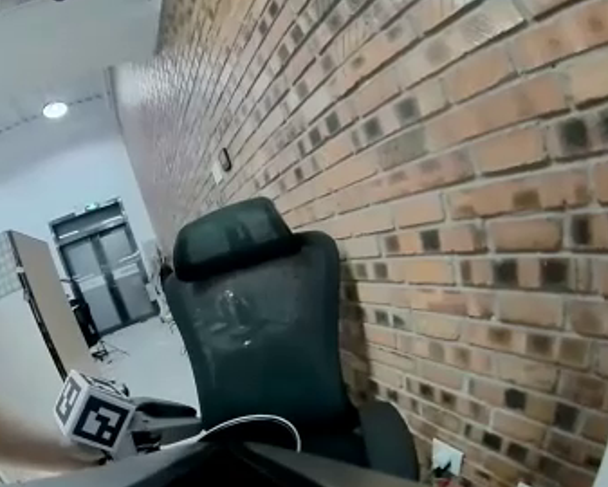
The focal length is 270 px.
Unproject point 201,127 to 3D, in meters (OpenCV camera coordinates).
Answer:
(-0.484, -0.606, 1.294)

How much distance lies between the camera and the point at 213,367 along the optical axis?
2.250 ft

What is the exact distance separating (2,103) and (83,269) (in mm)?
3728

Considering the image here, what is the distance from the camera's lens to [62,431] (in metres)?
0.17

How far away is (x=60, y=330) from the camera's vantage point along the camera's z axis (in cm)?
170.7

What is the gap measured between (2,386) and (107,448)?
2.50m

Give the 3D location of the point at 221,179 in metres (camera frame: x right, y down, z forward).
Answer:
(-0.389, -0.322, 1.292)

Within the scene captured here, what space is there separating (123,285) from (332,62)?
5710 millimetres

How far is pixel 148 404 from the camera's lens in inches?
12.06

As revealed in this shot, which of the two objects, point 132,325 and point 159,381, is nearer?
point 159,381

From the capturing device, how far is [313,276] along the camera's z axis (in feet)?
2.30

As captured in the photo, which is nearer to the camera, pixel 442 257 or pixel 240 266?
pixel 442 257

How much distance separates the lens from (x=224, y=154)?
1144 millimetres

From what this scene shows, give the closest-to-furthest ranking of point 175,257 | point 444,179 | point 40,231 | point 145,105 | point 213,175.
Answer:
point 444,179
point 175,257
point 213,175
point 145,105
point 40,231

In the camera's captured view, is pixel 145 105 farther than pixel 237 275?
Yes

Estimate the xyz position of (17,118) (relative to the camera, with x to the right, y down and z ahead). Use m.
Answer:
(-5.413, -2.989, 3.484)

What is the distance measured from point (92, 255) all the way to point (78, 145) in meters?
2.39

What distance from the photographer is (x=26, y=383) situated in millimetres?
1223

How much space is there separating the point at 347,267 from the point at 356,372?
0.35 m

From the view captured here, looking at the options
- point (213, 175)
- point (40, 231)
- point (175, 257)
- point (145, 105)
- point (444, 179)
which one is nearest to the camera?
point (444, 179)

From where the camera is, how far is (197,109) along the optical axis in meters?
1.26

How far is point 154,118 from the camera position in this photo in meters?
2.07

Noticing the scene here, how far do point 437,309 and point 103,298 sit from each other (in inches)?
233.73
